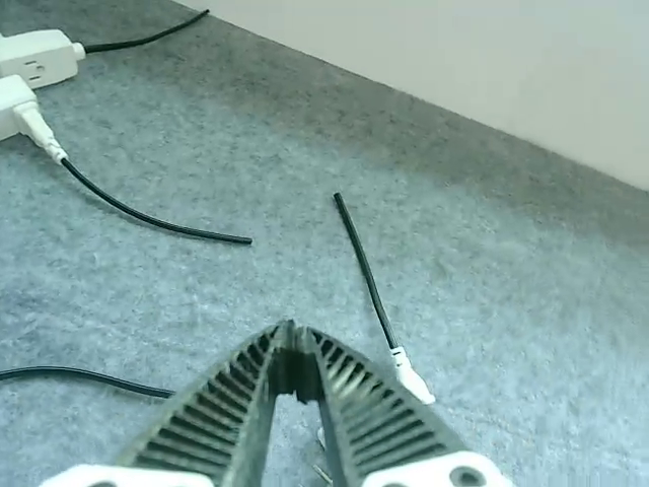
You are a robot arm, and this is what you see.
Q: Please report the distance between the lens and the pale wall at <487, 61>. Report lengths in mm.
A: The pale wall at <487, 61> sits about 412 millimetres away.
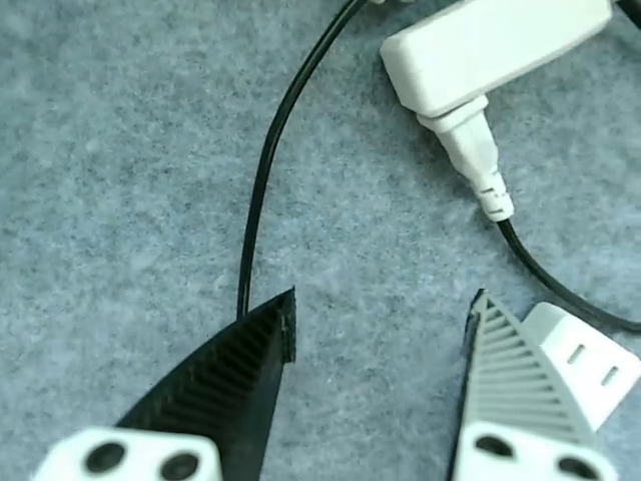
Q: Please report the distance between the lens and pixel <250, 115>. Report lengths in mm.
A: Pixel <250, 115> sits about 133 millimetres away.
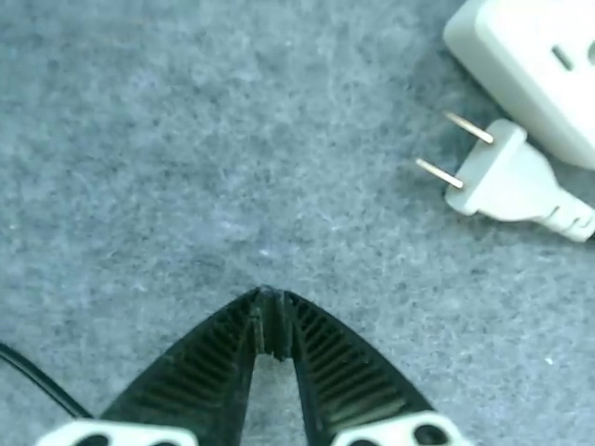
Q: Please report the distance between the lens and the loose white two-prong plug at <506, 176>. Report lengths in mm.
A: The loose white two-prong plug at <506, 176> sits about 100 millimetres away.
